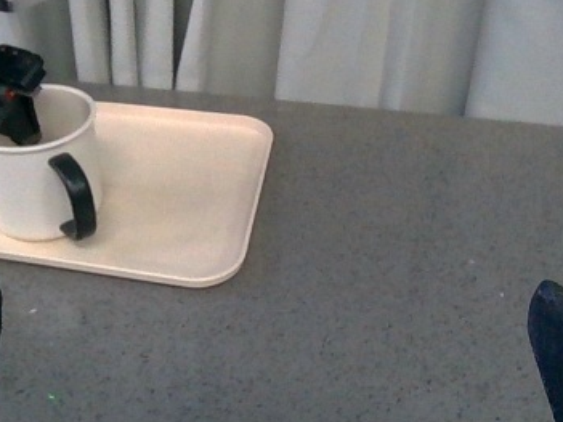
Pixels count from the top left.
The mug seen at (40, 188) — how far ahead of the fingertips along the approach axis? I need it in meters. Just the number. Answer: 0.295
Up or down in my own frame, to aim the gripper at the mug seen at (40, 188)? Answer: down
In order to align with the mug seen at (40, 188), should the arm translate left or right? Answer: left
